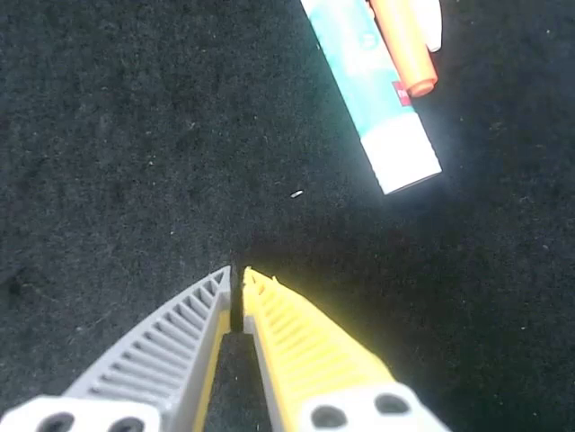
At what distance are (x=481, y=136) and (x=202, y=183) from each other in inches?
3.94

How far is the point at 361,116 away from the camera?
5.33 inches

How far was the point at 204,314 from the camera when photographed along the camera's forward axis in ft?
0.35

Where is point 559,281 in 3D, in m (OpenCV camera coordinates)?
(0.096, 0.024, 0.140)

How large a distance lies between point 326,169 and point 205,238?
49mm

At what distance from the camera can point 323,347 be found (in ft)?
0.30

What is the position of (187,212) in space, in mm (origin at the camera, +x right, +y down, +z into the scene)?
(-31, 1, 141)

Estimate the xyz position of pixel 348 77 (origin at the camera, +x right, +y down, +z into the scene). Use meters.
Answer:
(0.024, -0.044, 0.138)

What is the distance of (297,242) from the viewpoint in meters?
0.14

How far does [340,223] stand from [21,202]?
0.361 ft

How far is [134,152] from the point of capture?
5.64 inches

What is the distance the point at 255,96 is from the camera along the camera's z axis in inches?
5.77

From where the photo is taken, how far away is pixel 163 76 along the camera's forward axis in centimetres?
14.7

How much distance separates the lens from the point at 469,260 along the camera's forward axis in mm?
140

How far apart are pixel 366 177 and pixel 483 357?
71 mm

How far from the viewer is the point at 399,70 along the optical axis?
0.463 feet

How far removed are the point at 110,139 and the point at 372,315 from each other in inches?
4.29

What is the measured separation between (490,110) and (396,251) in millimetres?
62
